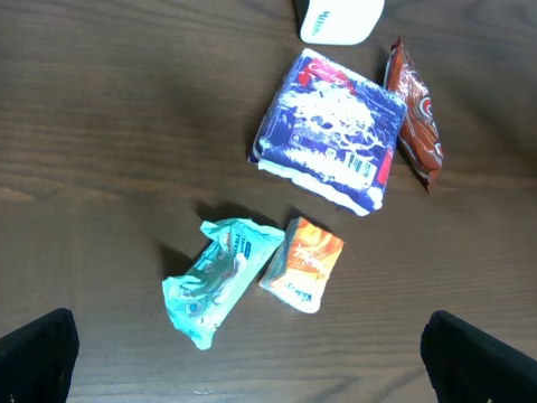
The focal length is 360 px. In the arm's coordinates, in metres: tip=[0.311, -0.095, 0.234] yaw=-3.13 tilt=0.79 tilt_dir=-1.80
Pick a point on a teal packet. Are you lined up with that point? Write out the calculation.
Teal packet: pixel (204, 292)
Where the gripper would land if lowered straight down: (185, 319)
Gap right in the image ≈ 0.014 m
Gap up in the image ≈ 0.021 m
Image right, in the arm's axes = (cos(yaw), sin(yaw)) = (cos(-3.13), sin(-3.13)) = (-1.000, -0.012)
Image up, in the arm's axes = (-sin(yaw), cos(yaw)) = (0.012, -1.000)
Move = gap right × image right + gap up × image up = 0.014 × (-1.000, -0.012) + 0.021 × (0.012, -1.000) = (-0.014, -0.021) m
Target = tip + move = (0.311, -0.095) + (-0.014, -0.021) = (0.297, -0.116) m
Distance to move = √((-0.014)² + (-0.021)²) = 0.025 m
Lined up (within 0.02 m)? 0.025 ≥ 0.02, so no
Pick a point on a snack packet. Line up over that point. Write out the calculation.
Snack packet: pixel (295, 278)
Where the gripper would land if lowered straight down: (185, 319)
Gap right in the image ≈ 0.093 m
Gap up in the image ≈ 0.036 m
Image right, in the arm's axes = (cos(yaw), sin(yaw)) = (cos(-3.13), sin(-3.13)) = (-1.000, -0.012)
Image up, in the arm's axes = (-sin(yaw), cos(yaw)) = (0.012, -1.000)
Move = gap right × image right + gap up × image up = 0.093 × (-1.000, -0.012) + 0.036 × (0.012, -1.000) = (-0.093, -0.037) m
Target = tip + move = (0.311, -0.095) + (-0.093, -0.037) = (0.218, -0.132) m
Distance to move = √((-0.093)² + (-0.037)²) = 0.100 m
Lined up to begin with (within 0.02 m)? 0.100 ≥ 0.02, so no
